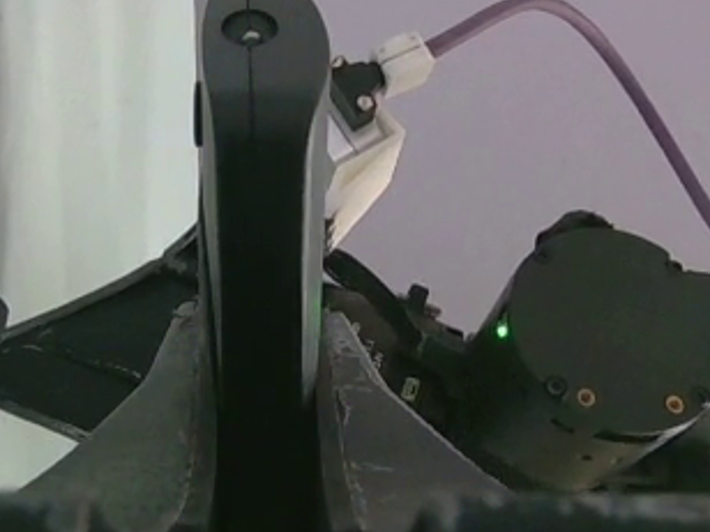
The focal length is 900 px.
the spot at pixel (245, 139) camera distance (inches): 3.5
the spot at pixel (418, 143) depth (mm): 804
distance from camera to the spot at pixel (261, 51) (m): 0.095
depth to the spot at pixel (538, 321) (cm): 23.9
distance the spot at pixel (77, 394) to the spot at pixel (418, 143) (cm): 55.6
